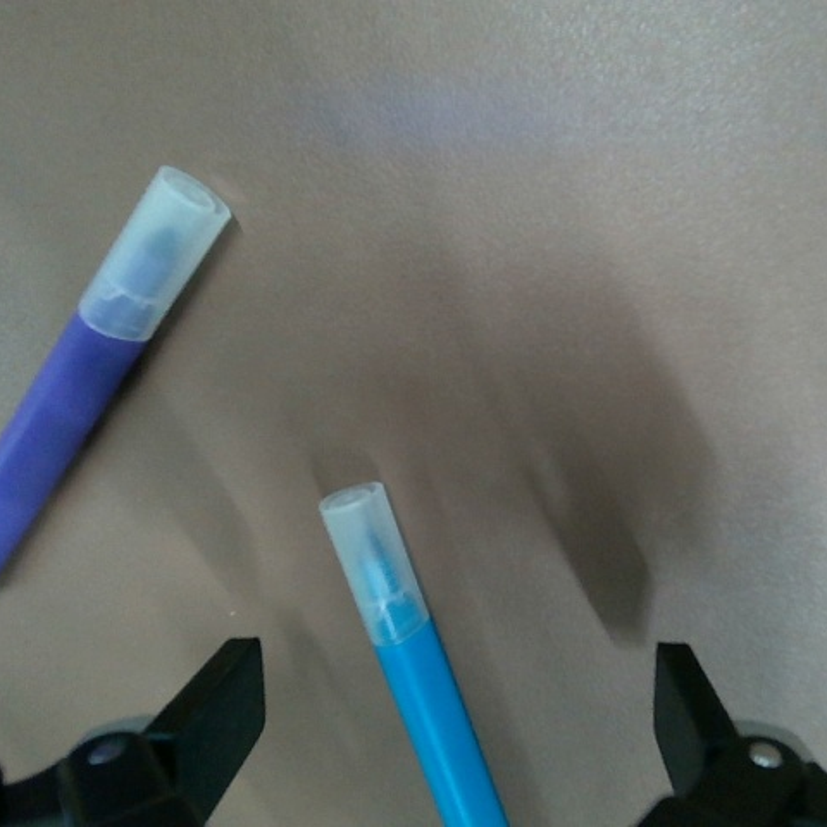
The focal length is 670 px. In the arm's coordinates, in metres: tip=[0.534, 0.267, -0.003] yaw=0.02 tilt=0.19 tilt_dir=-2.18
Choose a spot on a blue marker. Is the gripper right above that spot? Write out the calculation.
Blue marker: pixel (421, 691)
Where the gripper would land: (469, 650)
Offset right in the picture: about -0.010 m
Offset up in the picture: about -0.005 m
Picture right, in the arm's axes = (cos(yaw), sin(yaw)) = (cos(0.02), sin(0.02)) = (1.000, 0.020)
Picture up, in the arm's axes = (-sin(yaw), cos(yaw)) = (-0.020, 1.000)
Move = offset right * picture right + offset up * picture up = -0.010 * (1.000, 0.020) + (-0.005) * (-0.020, 1.000) = (-0.010, -0.005) m
Goal = tip + move = (0.534, 0.267) + (-0.010, -0.005) = (0.524, 0.262) m
Distance to move = sqrt((-0.010)^2 + (-0.005)^2) = 0.011 m
Lined up (within 0.02 m)? 0.011 < 0.02, so yes
